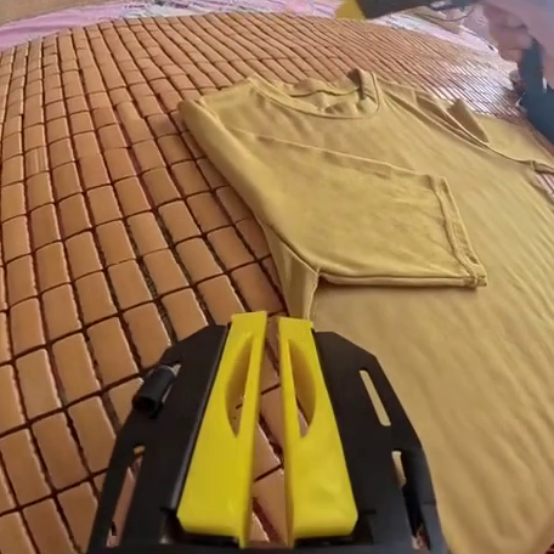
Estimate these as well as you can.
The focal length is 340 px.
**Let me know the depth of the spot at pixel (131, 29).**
~0.44m

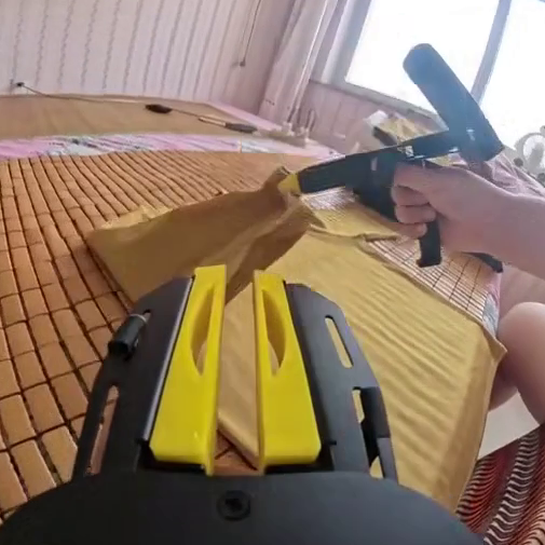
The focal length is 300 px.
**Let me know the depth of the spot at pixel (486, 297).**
~0.62m

